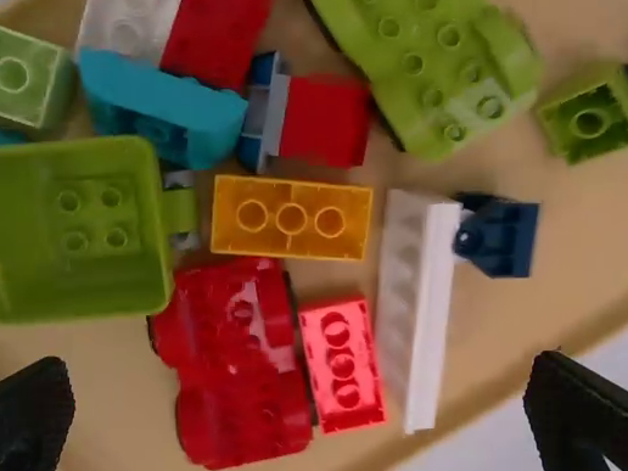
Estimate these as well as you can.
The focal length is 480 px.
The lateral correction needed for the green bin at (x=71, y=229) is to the left.
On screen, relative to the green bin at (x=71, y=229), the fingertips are lower.
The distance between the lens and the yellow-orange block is 19.3 cm.
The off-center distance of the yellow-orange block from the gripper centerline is 0.4 cm left.
